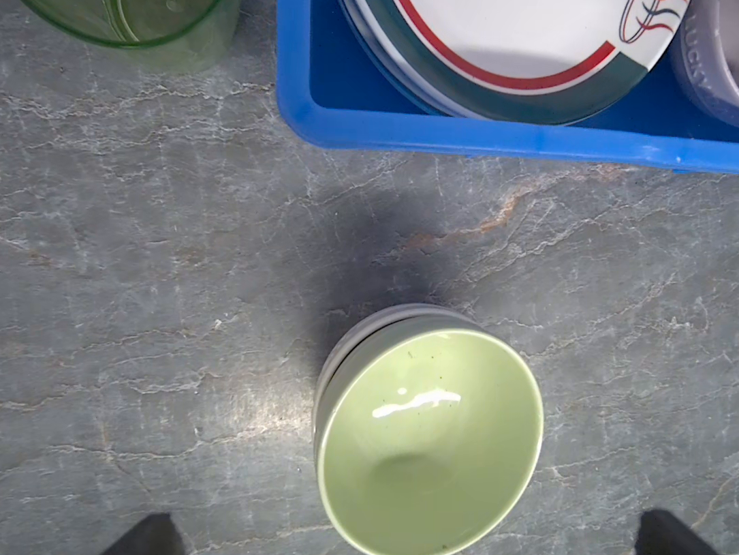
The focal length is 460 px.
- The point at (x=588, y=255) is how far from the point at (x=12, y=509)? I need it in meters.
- about 0.388 meters
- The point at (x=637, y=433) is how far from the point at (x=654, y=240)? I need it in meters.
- about 0.141 meters
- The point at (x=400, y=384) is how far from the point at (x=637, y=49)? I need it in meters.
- about 0.216 meters
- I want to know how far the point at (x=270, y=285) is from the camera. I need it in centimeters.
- about 28.1 centimeters
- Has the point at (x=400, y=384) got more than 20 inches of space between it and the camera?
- no
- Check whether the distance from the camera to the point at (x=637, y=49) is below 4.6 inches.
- no
